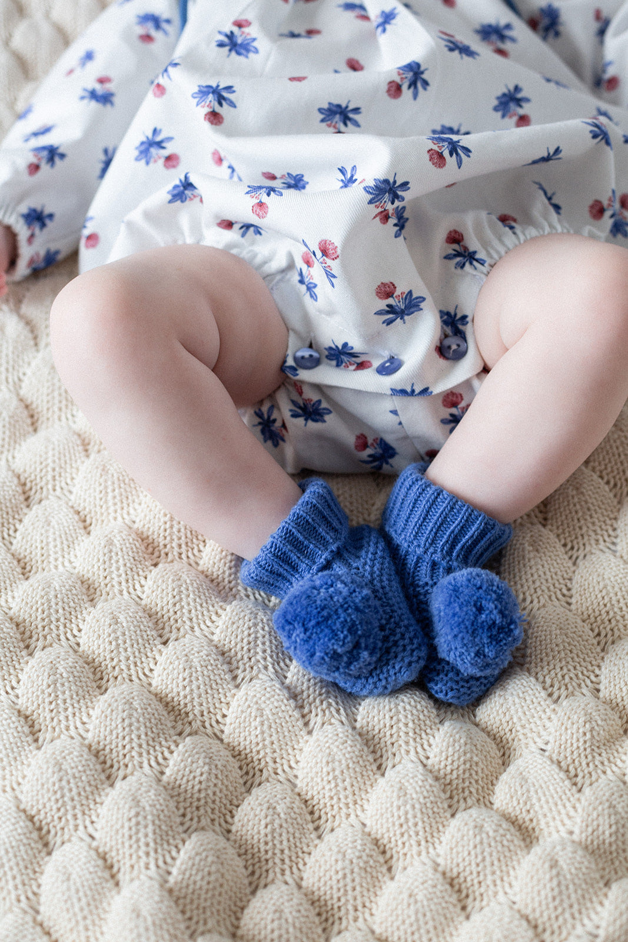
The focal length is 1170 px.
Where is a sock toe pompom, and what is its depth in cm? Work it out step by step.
Location: (475, 622)
Opposite edges: (462, 569), (488, 676)
Apparent size = √((488 - 462)² + (676 - 569)²) = 110 px
Real size ≈ 4.3 cm
Depth = focal length · real size / apparent size = 1170 · 4.3 / 110 = 45.7 cm
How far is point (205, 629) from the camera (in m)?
0.49
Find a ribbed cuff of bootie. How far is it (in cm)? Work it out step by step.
Location: (439, 523)
Opposite edges: (388, 498), (497, 550)
Apparent size = √((497 - 388)² + (550 - 498)²) = 121 px
Real size ≈ 5.1 cm
Depth = focal length · real size / apparent size = 1170 · 5.1 / 121 = 49.3 cm
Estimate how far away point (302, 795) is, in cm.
44.6
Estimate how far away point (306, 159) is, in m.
0.54
